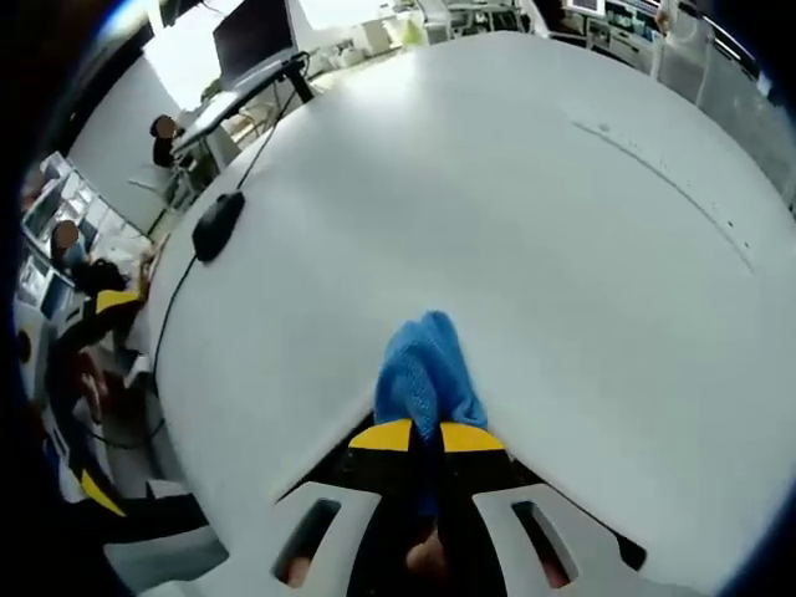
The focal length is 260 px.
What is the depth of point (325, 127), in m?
0.296
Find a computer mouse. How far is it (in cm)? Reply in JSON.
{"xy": [212, 235], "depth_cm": 23.3}
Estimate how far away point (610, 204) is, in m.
0.158
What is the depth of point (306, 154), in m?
0.274
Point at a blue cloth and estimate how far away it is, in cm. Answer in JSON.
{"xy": [424, 386], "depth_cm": 11.6}
